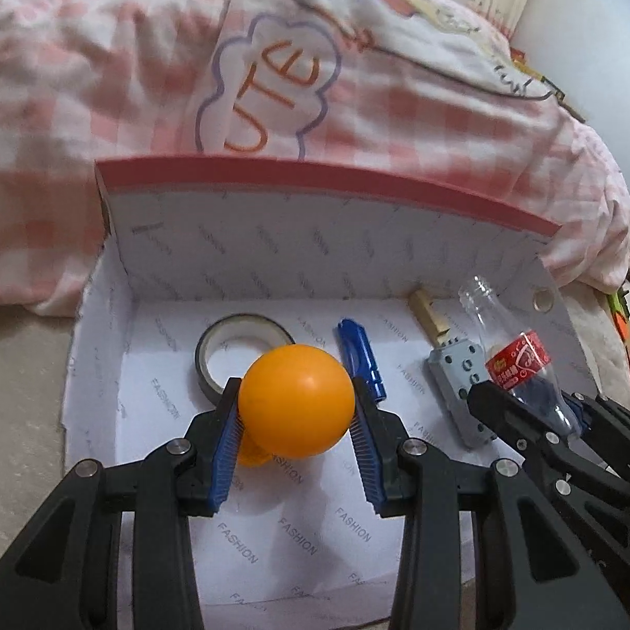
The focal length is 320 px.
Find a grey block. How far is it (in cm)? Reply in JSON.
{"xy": [456, 386], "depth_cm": 16.0}
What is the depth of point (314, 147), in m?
0.160
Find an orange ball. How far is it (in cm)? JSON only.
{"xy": [295, 400], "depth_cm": 8.9}
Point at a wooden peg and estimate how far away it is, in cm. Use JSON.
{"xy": [428, 315], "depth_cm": 19.3}
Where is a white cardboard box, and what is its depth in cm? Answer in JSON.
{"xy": [288, 256], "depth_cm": 16.2}
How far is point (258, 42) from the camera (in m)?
0.127
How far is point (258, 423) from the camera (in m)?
0.091
